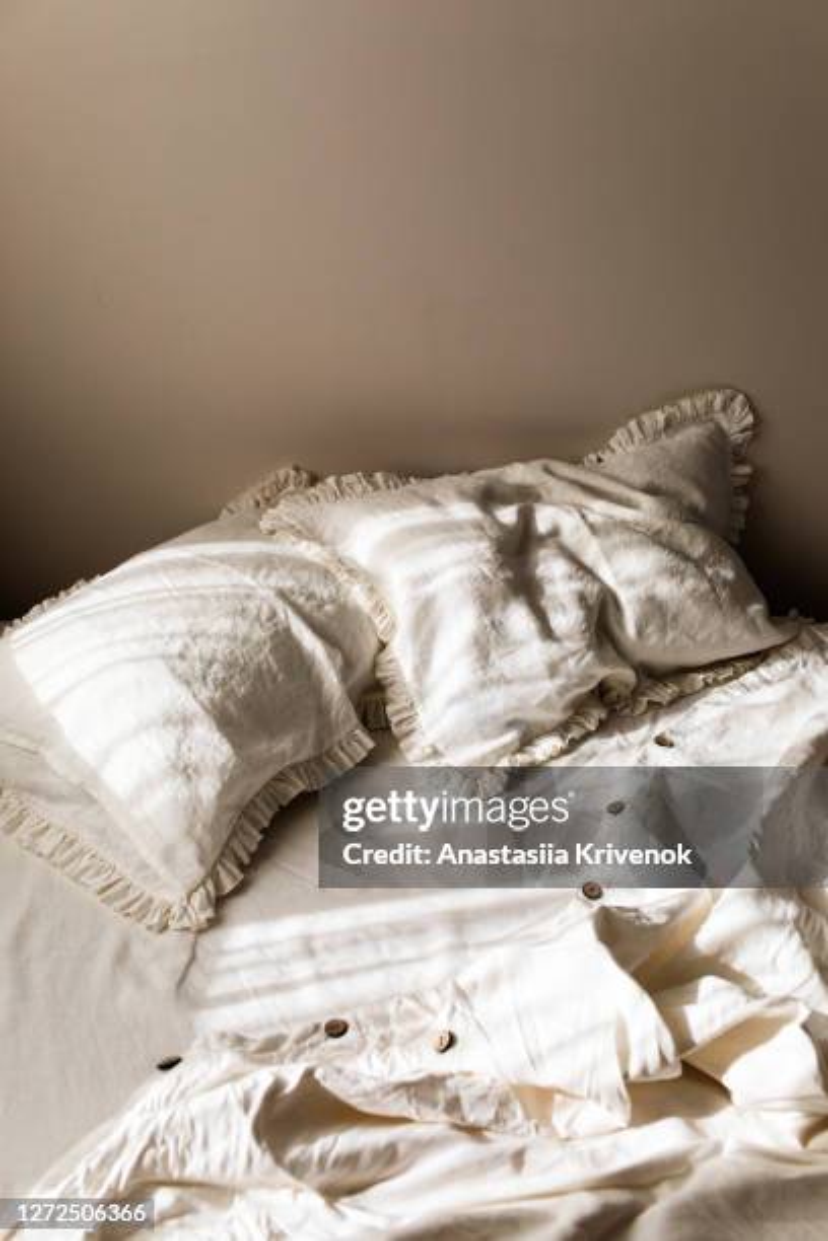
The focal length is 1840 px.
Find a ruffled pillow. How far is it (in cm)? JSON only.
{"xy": [550, 585], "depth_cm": 284.0}
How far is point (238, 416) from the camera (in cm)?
315.0
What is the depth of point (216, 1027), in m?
2.465
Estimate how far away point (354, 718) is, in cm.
279.2
